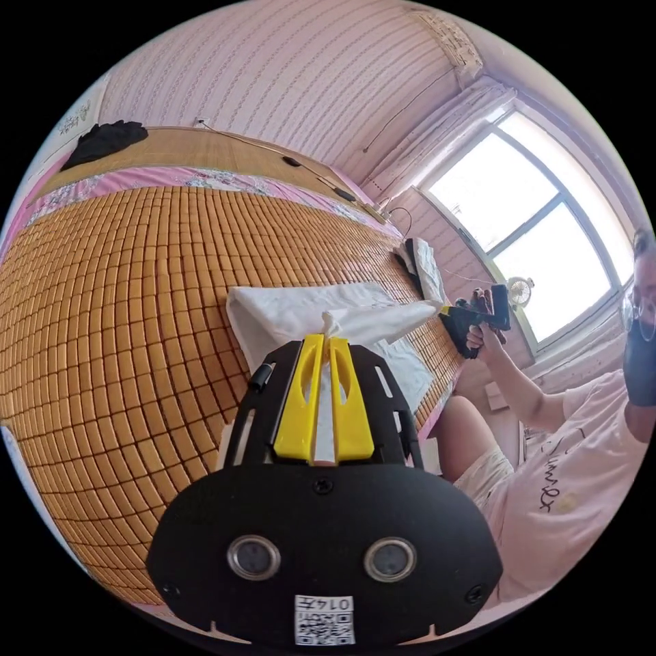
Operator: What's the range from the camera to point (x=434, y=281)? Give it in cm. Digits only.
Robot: 84.1
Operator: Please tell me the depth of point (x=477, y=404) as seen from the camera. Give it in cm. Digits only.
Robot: 141.5
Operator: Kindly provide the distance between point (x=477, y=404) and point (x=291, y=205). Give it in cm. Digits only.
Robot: 204.5
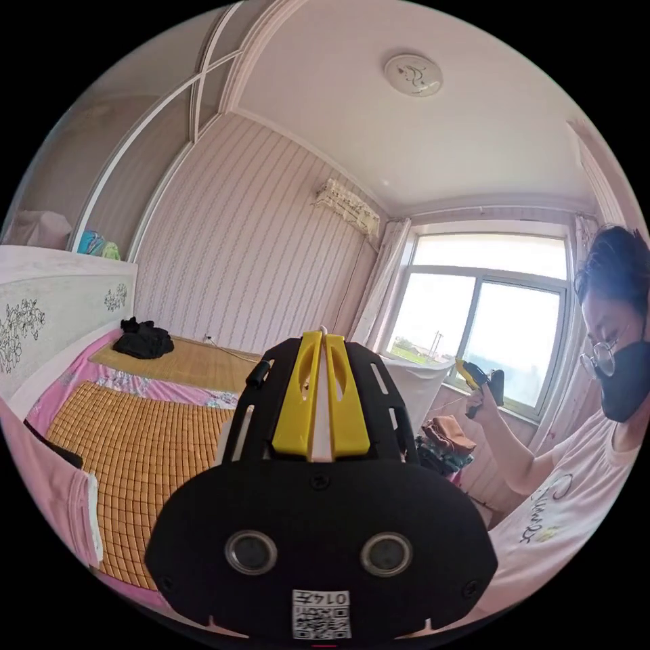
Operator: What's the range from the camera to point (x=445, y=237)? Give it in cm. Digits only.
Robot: 237.0
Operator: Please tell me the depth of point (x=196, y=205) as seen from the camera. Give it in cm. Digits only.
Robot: 124.6
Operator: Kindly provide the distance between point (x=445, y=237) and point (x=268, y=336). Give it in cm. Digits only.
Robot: 287.8
